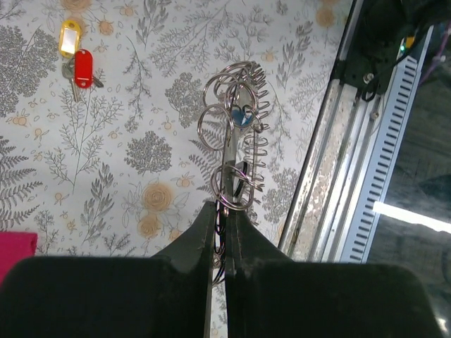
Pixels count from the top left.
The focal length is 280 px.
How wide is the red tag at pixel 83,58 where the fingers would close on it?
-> 2.3 cm
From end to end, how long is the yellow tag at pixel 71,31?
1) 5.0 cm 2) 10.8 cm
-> 1
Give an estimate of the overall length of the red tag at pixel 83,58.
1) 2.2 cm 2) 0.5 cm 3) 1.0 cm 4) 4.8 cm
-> 4
